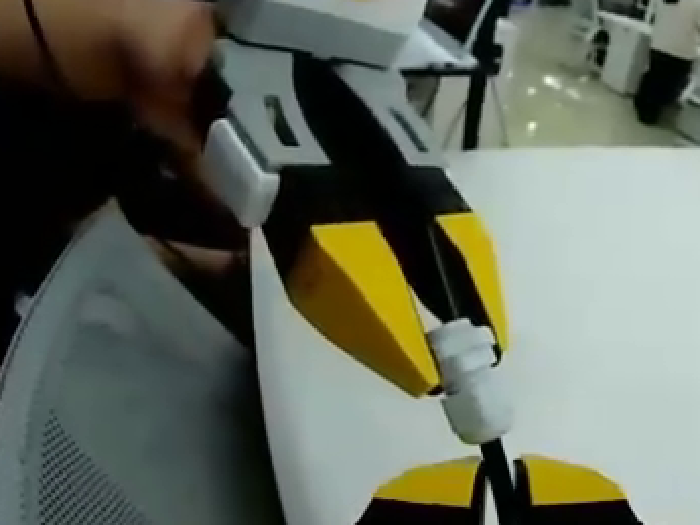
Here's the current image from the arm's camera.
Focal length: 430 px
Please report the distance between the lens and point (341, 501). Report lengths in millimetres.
approximately 270 millimetres
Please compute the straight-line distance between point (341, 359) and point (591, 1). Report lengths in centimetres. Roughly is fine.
approximately 482 centimetres
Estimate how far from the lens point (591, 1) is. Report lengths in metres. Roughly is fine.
approximately 3.40 metres
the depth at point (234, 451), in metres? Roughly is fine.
approximately 0.31 metres
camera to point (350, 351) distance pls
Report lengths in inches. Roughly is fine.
approximately 4 inches
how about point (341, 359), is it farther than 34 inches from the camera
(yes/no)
no
